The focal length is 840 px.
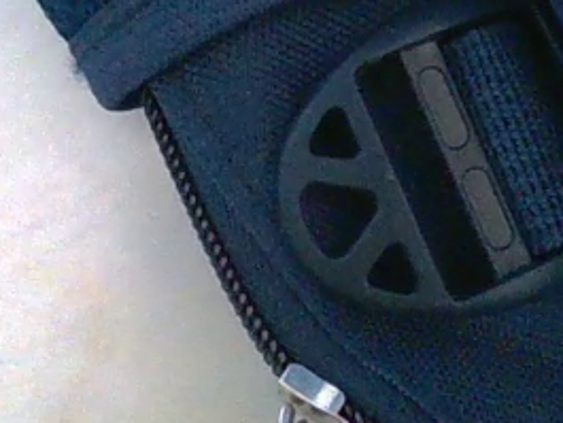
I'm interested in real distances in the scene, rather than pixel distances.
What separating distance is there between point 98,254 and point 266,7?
0.05 m

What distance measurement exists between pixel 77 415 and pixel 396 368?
0.169 ft

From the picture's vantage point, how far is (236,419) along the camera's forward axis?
0.392 ft

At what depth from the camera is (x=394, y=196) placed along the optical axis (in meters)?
0.09

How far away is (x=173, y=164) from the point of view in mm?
94

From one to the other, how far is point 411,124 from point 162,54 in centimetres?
2.7

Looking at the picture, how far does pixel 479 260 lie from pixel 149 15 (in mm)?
43

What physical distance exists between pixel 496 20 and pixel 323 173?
24 mm

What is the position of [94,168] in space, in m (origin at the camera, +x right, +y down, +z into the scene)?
(-0.026, -0.006, 0.118)

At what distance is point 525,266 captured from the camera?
87 mm

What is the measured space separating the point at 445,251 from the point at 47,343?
2.37 inches

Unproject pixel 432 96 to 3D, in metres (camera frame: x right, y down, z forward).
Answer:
(0.015, -0.012, 0.085)

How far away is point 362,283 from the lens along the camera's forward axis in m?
0.09

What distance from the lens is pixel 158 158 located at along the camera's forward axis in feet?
0.39

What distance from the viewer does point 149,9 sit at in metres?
0.09

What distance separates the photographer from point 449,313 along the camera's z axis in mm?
88

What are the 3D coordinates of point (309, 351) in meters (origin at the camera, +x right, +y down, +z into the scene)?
(0.003, 0.015, 0.090)

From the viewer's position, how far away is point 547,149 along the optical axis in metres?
0.09
